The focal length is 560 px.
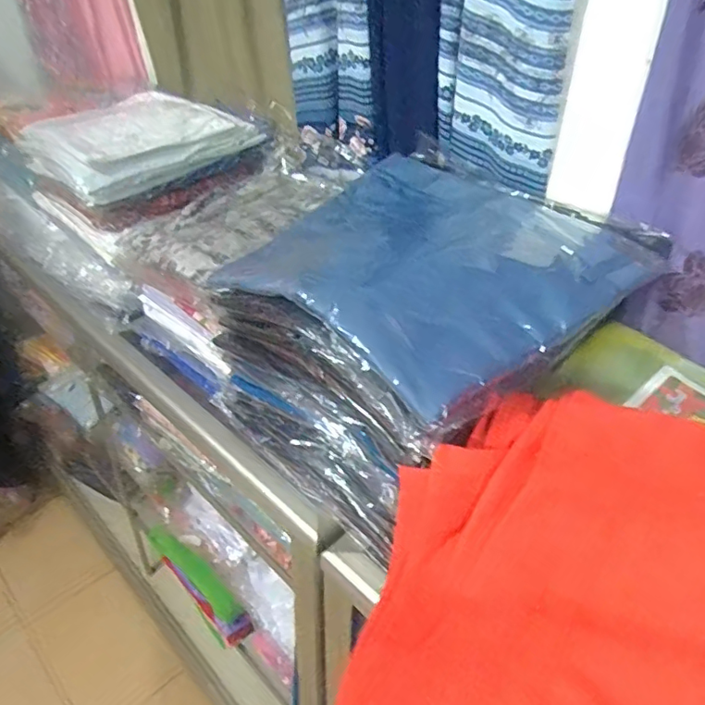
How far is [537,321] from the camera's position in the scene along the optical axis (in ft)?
1.486

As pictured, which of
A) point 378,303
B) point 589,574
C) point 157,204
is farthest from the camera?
point 157,204

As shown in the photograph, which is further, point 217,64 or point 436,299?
point 217,64

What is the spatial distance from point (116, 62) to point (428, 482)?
1284 millimetres

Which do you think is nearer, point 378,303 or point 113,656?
point 378,303

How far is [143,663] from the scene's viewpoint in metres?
1.453

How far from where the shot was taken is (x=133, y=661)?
4.790 feet

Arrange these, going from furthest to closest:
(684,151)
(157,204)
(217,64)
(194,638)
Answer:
(194,638)
(217,64)
(157,204)
(684,151)

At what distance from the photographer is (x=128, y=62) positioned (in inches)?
49.67

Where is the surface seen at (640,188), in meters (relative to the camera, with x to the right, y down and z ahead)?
(0.289, -0.164, 0.557)

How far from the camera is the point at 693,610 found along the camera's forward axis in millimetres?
341

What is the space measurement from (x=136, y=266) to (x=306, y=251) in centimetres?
32.4

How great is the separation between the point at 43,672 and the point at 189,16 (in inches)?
63.60

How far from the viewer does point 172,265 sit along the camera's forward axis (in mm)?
642

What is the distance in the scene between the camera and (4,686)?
1426 mm

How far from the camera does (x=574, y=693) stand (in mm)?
299

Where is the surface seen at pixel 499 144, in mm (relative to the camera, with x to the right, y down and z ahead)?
(167, -237, 634)

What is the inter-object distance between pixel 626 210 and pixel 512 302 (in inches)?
8.50

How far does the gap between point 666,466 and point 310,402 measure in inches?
11.48

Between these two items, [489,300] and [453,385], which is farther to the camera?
[489,300]

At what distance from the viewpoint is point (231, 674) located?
1.363 m

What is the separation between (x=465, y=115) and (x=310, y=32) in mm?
279

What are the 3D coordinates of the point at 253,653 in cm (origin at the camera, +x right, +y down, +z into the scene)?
(-20.1, 60.9, 112.5)
